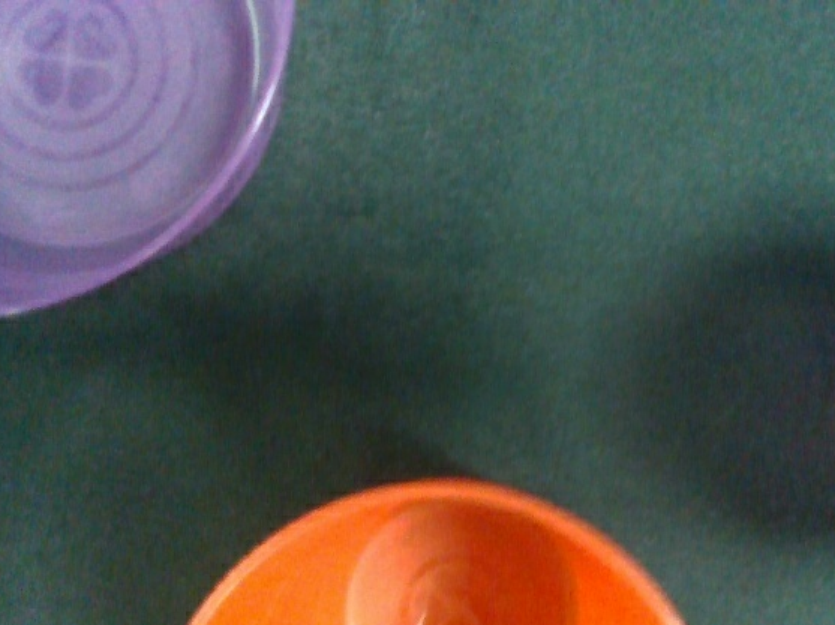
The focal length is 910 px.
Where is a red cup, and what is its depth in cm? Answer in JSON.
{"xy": [442, 615], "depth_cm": 20.5}
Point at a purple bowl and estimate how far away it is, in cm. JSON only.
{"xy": [101, 135], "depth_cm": 20.6}
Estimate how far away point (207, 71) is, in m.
0.20
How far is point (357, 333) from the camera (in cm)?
20.6
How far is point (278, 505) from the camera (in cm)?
20.7
